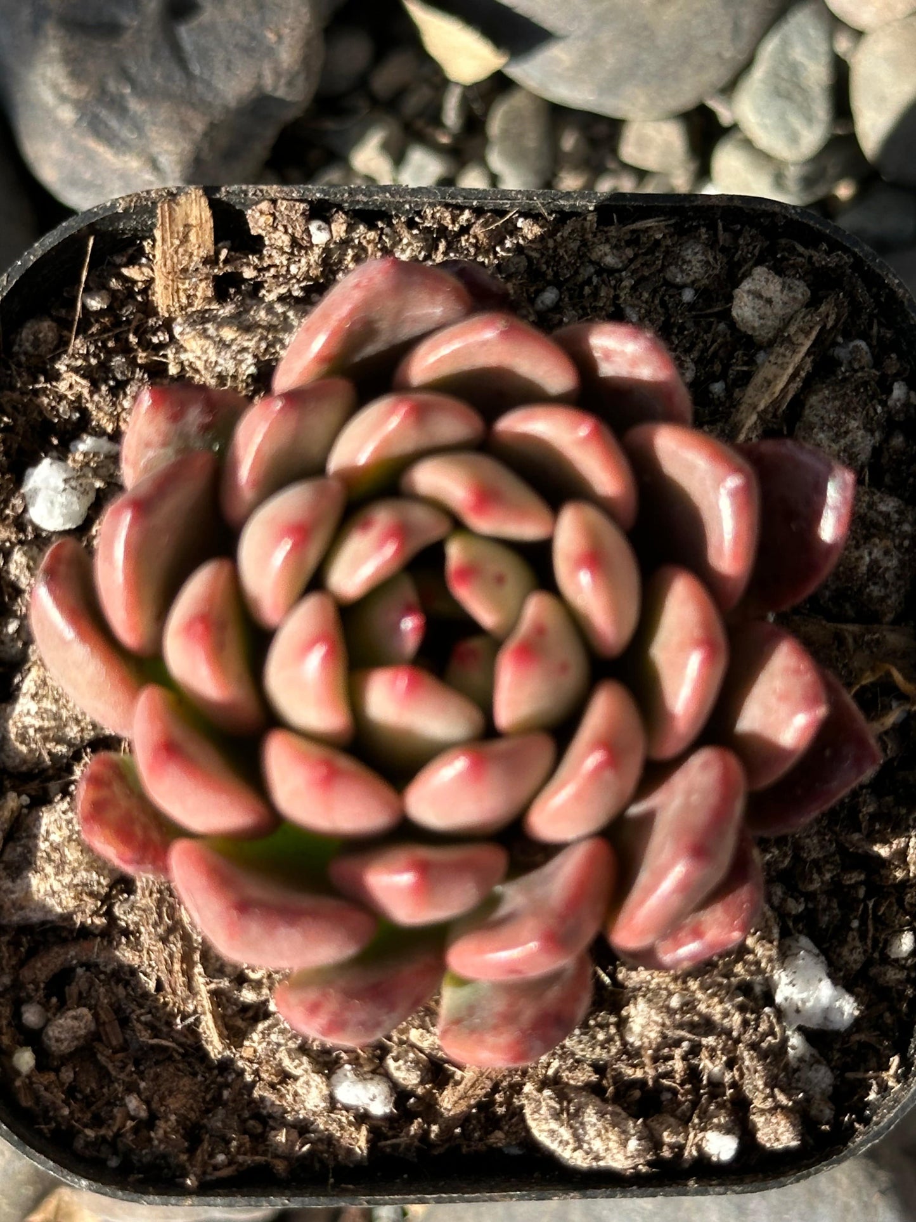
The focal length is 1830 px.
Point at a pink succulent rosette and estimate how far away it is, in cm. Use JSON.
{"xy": [453, 663], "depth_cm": 11.7}
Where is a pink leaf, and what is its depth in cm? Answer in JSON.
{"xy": [677, 845], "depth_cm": 11.0}
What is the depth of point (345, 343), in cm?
12.4
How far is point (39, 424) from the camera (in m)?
0.153
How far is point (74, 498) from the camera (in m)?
0.150
